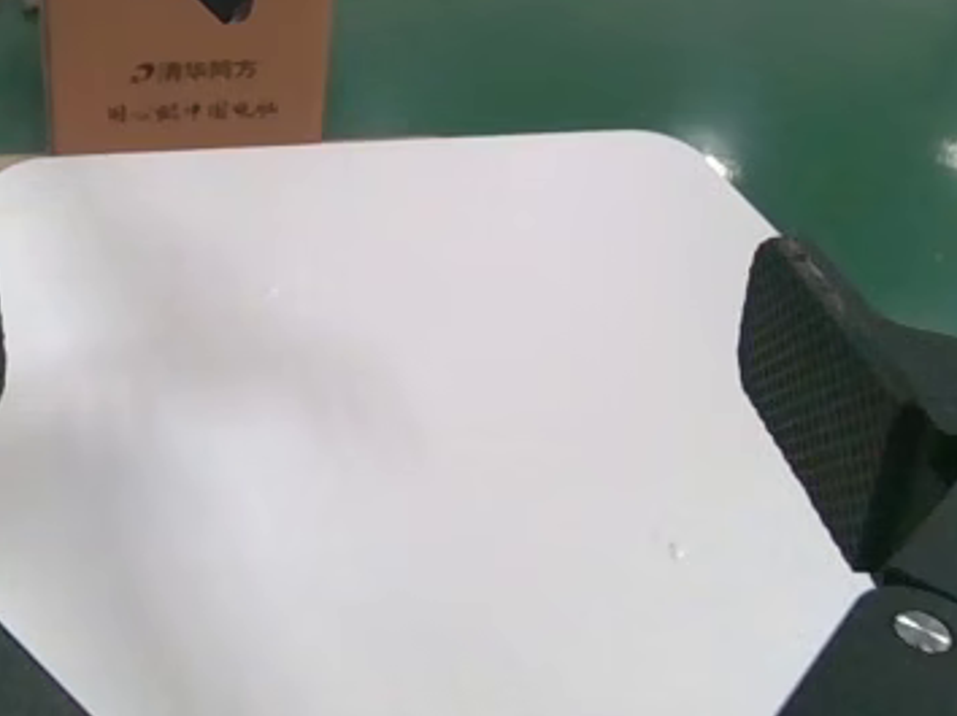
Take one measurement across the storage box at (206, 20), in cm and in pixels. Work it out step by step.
Real size ≈ 44.8 cm
Endpoints: (43, 28), (330, 14)
Size in the image = √((330 - 43)² + (28 - 14)²) = 287 px
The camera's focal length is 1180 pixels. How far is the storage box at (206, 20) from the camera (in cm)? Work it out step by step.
Distance from the camera = focal length · real size / size in the image = 1180 · 44.8 / 287 = 184.2 cm
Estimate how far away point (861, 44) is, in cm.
329.1
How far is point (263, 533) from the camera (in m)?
0.632
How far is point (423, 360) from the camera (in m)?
0.747
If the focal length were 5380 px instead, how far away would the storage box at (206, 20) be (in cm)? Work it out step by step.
Distance from the camera = focal length · real size / size in the image = 5380 · 44.8 / 287 = 839.8 cm
